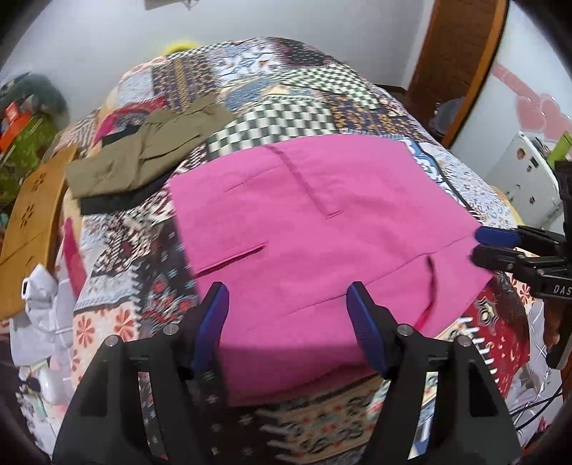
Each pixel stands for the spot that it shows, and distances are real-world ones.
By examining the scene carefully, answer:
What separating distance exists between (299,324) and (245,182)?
0.357 ft

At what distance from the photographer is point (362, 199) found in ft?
0.523

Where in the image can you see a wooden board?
[32, 215]

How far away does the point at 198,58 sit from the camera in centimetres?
49.5

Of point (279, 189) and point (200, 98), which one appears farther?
point (200, 98)

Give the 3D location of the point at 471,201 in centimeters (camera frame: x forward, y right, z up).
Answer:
(27.7, 31.7, 4.9)

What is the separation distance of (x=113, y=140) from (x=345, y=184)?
19.03 inches

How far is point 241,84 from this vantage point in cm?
42.8

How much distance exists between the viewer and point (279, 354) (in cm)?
9.8

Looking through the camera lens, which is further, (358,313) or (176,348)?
(358,313)

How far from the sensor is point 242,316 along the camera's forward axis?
0.368 feet

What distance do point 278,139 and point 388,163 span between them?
150mm

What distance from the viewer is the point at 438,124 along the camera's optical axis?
1299 mm

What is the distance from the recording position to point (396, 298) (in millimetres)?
114

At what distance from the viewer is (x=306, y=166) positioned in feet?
0.574

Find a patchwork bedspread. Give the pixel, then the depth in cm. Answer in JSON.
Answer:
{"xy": [286, 100], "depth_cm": 30.2}

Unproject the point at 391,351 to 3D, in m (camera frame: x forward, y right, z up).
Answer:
(0.065, 0.038, -0.044)

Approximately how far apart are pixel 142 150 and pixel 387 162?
38.4cm

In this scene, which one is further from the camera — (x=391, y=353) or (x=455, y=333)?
(x=455, y=333)
